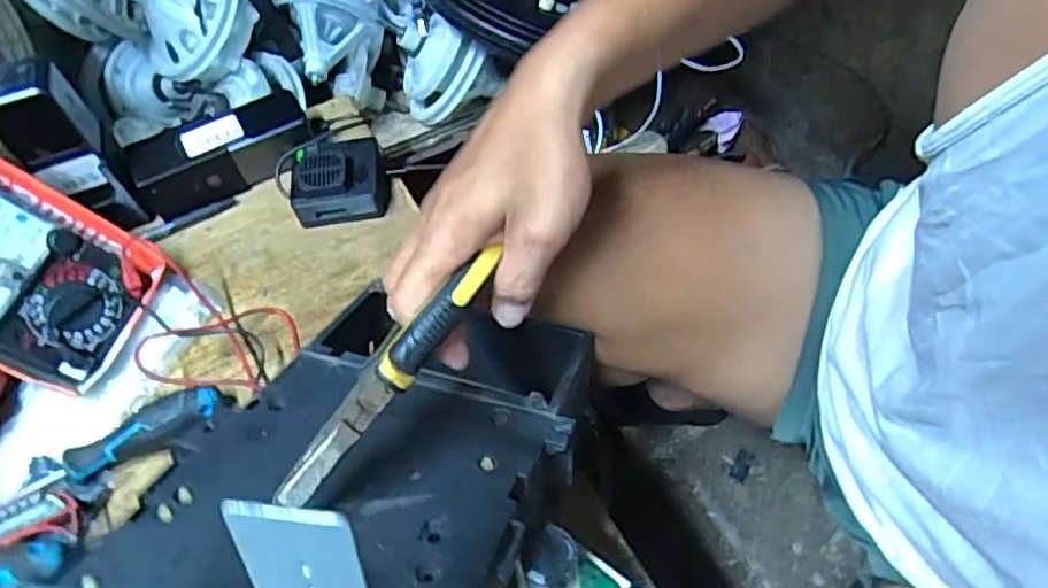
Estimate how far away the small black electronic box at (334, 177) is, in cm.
63.5
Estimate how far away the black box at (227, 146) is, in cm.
64.8
